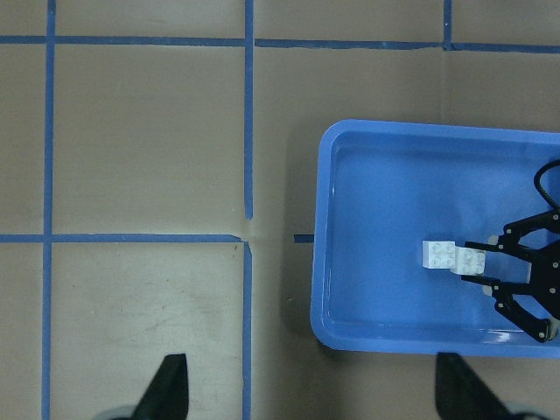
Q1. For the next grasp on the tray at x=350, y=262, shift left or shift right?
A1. right

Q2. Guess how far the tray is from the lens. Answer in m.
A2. 0.497

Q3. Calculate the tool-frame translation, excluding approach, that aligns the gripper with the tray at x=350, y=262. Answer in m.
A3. 0.068 to the right, then 0.042 down

